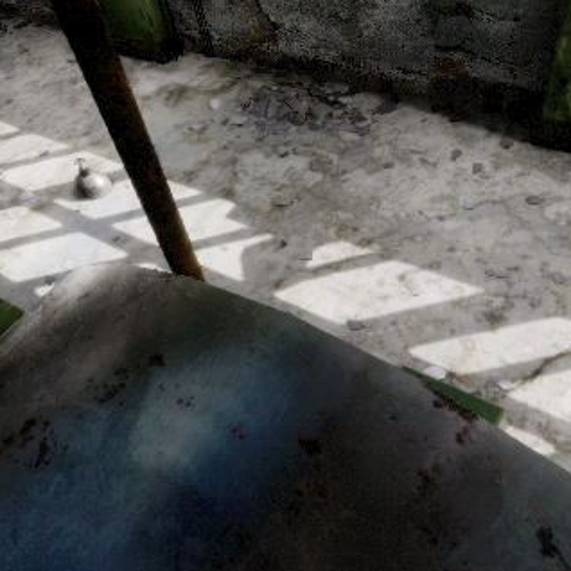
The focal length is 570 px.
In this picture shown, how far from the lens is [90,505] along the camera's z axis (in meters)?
1.20

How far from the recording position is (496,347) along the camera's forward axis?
5619mm

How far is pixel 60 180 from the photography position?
860 cm

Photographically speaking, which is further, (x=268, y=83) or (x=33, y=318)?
(x=268, y=83)

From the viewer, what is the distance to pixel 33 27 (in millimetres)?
12482

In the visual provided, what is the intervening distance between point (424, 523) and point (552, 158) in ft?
23.3

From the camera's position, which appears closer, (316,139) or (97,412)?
(97,412)

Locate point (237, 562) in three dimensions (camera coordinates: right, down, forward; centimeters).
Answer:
(-9, 54, 110)

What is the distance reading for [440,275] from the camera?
631cm

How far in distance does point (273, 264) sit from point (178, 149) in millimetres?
2946

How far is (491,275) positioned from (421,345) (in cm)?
117

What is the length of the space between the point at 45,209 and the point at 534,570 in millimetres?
8246

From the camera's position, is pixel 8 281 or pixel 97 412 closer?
pixel 97 412

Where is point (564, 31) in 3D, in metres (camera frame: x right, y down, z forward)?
(2.98, -2.71, 6.39)

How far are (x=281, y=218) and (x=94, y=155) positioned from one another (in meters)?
3.51

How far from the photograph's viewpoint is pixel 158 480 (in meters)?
1.21

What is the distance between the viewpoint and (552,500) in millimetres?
1203

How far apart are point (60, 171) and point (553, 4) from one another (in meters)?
6.92

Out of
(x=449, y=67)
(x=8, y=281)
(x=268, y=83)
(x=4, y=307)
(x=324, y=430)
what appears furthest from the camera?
(x=268, y=83)

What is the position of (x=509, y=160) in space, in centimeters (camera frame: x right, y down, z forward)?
(279, -155, 736)

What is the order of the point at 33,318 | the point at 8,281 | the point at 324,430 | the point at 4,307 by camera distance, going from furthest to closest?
1. the point at 8,281
2. the point at 4,307
3. the point at 33,318
4. the point at 324,430

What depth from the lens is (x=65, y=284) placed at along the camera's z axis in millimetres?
2055

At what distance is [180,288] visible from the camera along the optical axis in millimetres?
1621
